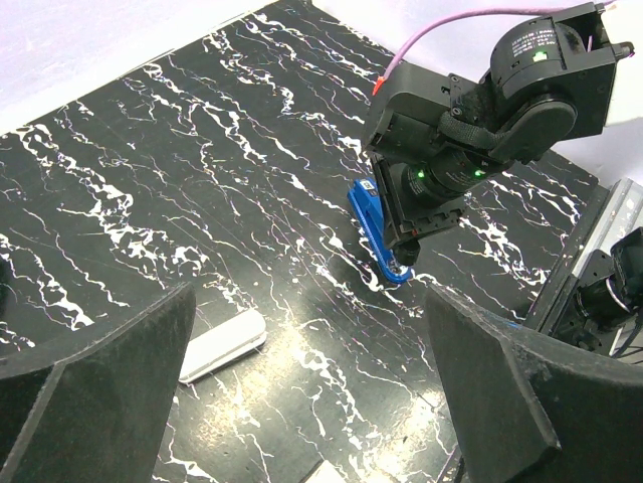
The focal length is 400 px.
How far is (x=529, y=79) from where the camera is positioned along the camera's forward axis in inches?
9.79

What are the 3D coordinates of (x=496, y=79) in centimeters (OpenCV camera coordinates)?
(12.9, -11.6, 27.6)

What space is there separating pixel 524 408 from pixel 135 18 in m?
0.74

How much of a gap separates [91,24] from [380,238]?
0.52m

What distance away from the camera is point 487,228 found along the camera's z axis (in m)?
0.58

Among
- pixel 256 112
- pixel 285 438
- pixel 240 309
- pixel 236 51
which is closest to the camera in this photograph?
pixel 285 438

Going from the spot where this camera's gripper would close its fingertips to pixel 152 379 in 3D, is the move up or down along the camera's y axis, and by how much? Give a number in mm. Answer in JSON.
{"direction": "down", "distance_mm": 21}

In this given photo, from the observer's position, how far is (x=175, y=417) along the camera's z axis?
1.310 feet

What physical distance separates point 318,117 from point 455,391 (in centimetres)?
59.2

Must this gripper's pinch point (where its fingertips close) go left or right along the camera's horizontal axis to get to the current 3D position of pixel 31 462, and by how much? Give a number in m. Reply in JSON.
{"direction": "left", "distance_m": 0.047}

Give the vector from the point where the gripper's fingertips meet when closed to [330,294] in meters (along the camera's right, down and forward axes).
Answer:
(0.022, 0.044, 0.343)

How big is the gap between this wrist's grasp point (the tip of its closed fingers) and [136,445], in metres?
0.07

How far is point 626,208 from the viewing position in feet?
2.12

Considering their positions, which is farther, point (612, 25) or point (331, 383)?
point (331, 383)

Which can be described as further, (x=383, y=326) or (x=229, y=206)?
(x=229, y=206)

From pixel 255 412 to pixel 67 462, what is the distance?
0.36 m

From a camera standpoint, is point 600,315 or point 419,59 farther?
point 419,59

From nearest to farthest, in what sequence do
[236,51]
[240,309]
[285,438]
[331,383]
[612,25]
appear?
[612,25] → [285,438] → [331,383] → [240,309] → [236,51]

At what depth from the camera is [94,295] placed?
1.479ft

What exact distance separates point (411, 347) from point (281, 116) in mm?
409

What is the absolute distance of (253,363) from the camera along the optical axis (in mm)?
437

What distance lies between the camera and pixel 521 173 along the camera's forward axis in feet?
2.14

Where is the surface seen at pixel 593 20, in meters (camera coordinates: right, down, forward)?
(0.180, -0.144, 0.251)

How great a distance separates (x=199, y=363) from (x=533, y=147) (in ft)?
1.15

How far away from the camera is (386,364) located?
45.8cm

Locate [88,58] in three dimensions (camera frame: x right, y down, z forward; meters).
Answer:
(-0.346, -0.285, 0.597)

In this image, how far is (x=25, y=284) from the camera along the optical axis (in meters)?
0.45
